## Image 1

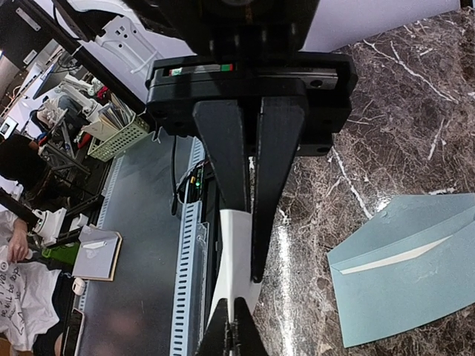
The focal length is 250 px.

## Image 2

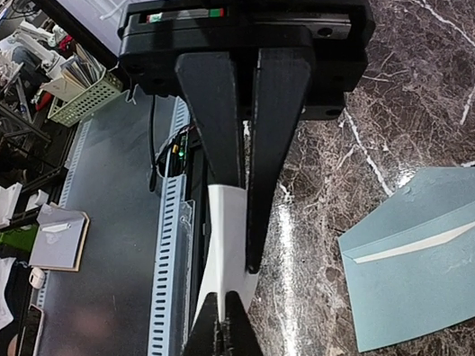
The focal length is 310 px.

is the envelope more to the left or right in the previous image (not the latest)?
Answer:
Right.
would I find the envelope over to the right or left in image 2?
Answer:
Right.
